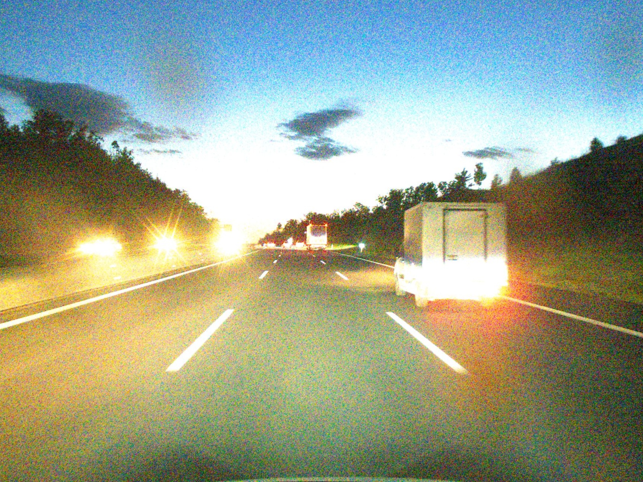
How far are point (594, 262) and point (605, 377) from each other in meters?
24.3

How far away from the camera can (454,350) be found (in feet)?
29.6

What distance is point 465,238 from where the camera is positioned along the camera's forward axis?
13.5 metres

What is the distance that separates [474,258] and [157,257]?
1950 centimetres

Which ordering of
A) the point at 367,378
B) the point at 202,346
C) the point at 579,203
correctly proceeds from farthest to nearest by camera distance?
the point at 579,203 → the point at 202,346 → the point at 367,378

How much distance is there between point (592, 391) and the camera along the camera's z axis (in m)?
6.76

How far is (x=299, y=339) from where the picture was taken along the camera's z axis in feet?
32.5

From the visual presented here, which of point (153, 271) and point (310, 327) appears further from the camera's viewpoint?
point (153, 271)

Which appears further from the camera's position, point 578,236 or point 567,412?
point 578,236

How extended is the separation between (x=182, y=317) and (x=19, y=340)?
3689 millimetres

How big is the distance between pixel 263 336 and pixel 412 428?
5.14m

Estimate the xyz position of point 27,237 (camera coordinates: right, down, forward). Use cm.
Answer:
(-3261, -39, 7175)

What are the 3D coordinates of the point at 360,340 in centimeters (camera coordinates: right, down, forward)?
(60, 146, 997)

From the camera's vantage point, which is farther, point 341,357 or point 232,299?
point 232,299

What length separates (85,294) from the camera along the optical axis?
17.2 metres

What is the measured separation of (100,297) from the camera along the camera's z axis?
16536 millimetres

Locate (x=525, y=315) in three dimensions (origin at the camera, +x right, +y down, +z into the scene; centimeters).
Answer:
(418, 146, 1338)

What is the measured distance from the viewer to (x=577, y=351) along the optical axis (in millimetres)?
9042

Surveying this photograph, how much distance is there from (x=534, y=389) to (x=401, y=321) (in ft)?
18.0

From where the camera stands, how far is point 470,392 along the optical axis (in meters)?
6.60

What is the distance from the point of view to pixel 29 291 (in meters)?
15.2

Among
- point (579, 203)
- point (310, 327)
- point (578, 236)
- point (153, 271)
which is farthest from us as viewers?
point (579, 203)

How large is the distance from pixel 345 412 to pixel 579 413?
82.7 inches
